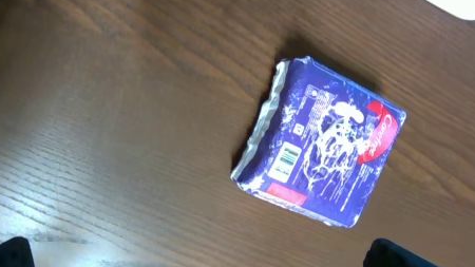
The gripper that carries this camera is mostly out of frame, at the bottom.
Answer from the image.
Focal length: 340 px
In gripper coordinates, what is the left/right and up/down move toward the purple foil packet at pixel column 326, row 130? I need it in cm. right: 11.4 centimetres and down: 5.4 centimetres
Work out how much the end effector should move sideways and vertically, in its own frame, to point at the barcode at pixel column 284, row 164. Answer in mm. right: 76 millimetres and down: 79 millimetres
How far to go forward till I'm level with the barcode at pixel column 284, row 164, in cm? 18.5 centimetres
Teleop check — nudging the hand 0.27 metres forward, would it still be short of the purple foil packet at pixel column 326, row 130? no
